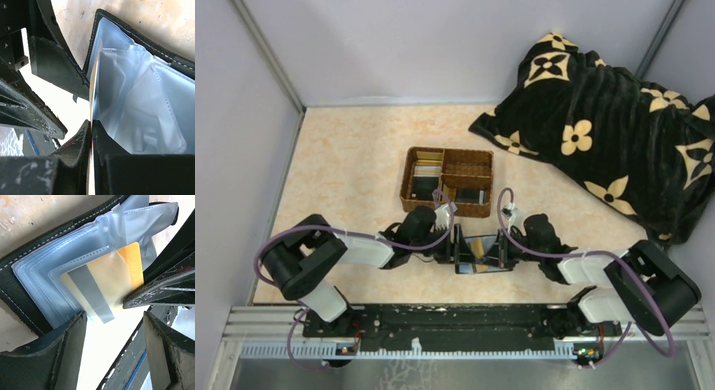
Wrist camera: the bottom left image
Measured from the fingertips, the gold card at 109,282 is 2.9cm away.
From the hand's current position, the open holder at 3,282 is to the left.
